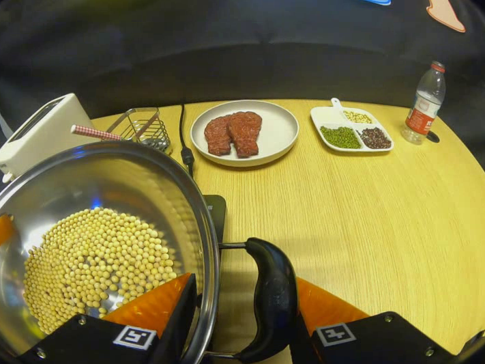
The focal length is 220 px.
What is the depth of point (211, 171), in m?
0.376
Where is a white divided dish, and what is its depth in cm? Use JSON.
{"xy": [328, 116], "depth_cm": 42.6}
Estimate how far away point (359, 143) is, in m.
0.361
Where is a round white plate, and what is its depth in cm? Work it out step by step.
Location: (280, 128)
Edge pixels: (190, 133), (297, 133)
Size in the image = 297 - 190 = 107 px
True size ≈ 20.7 cm
Depth = focal length * true size / size in the image = 220 * 20.7 / 107 = 42.6 cm
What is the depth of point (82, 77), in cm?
41.9
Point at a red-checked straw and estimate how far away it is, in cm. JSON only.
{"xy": [85, 131], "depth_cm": 25.4}
